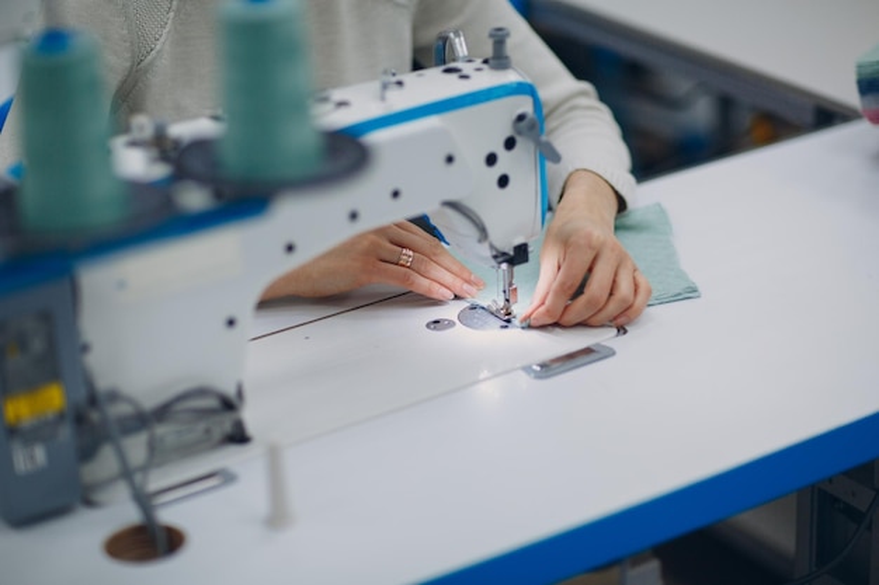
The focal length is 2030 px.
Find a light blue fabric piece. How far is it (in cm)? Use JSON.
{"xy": [639, 246], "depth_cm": 176.8}
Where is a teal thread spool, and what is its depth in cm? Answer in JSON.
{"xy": [66, 138], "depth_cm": 126.6}
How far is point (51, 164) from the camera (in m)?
1.273
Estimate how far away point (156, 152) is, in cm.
139.9
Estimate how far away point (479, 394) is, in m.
1.546
